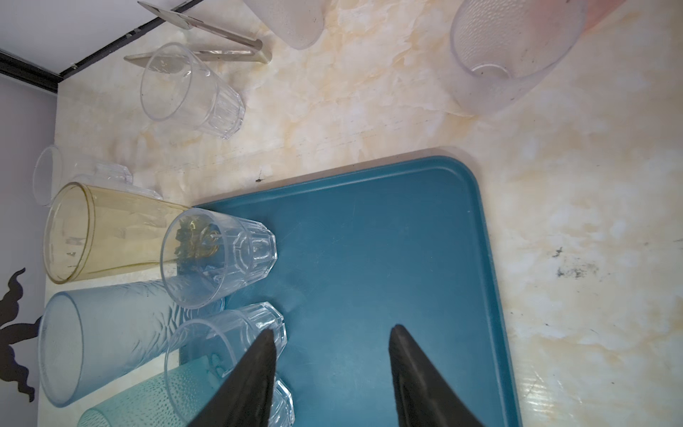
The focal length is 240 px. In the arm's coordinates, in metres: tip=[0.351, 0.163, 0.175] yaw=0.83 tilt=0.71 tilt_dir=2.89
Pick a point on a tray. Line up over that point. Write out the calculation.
Tray: pixel (385, 260)
Going straight down, the gripper lands at: (394, 284)
Offset right in the picture ≈ -0.008 m
Offset up in the picture ≈ 0.022 m
Picture right, in the arm's axes = (cos(yaw), sin(yaw)) = (cos(0.83), sin(0.83)) = (0.675, 0.738)
Picture up, in the arm's axes = (-sin(yaw), cos(yaw)) = (-0.738, 0.675)
Move = offset right × picture right + offset up × picture up = -0.008 × (0.675, 0.738) + 0.022 × (-0.738, 0.675) = (-0.022, 0.009) m
Goal = tip + move = (0.351, 0.163) + (-0.022, 0.009) = (0.329, 0.172) m
Distance to move = √((-0.022)² + 0.009²) = 0.024 m
Lined up already (within 0.02 m)? 0.024 ≥ 0.02, so no
